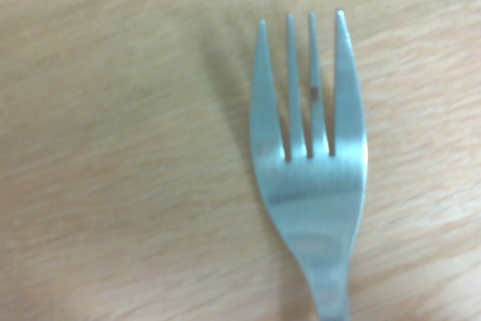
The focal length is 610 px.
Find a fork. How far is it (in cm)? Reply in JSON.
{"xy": [313, 194], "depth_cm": 15.1}
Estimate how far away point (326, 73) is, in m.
0.155
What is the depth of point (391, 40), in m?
0.155
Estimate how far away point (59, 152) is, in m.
0.155
